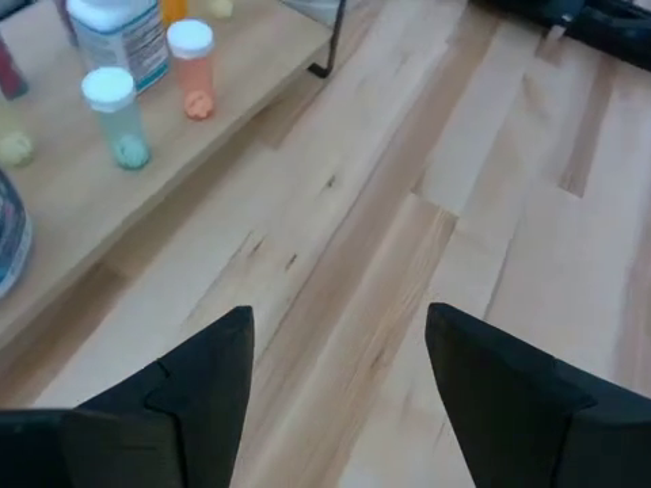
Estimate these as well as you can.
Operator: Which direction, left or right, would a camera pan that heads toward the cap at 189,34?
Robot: left
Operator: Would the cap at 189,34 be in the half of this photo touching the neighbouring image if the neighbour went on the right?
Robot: no
